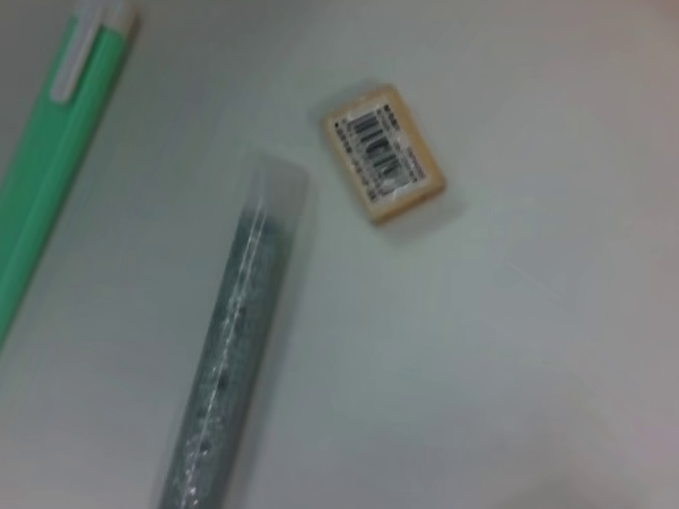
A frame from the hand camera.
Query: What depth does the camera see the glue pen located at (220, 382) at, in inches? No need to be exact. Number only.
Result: 8
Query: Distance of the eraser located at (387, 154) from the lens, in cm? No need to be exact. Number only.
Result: 21
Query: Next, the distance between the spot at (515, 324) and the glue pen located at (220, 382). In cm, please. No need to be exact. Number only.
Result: 8
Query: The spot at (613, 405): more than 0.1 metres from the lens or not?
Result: Yes.
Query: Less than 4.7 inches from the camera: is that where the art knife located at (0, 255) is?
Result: No.
